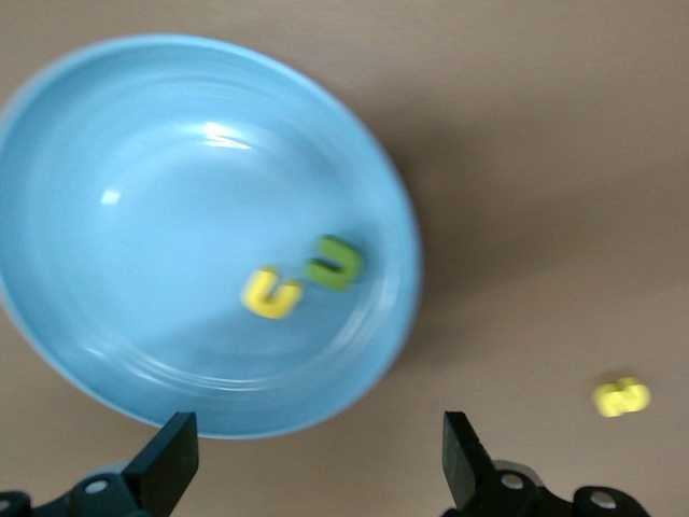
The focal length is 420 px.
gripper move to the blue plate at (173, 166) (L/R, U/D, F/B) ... 70 mm to the left; 104 mm up; 36 mm forward
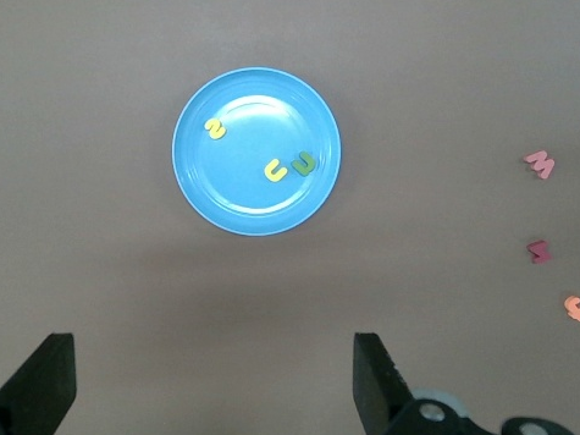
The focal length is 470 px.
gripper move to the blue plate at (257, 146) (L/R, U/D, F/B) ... 23 mm to the right; 48 mm up; 414 mm forward
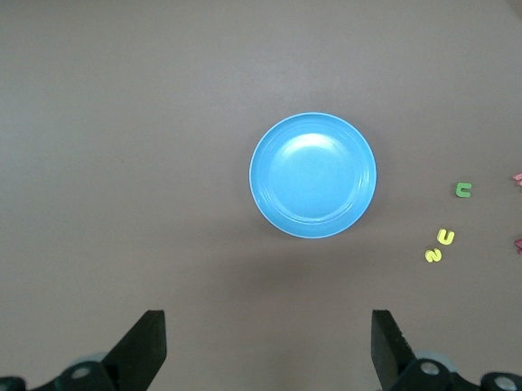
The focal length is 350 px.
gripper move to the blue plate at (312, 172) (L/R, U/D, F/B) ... 42 mm to the right; 49 mm up; 404 mm forward
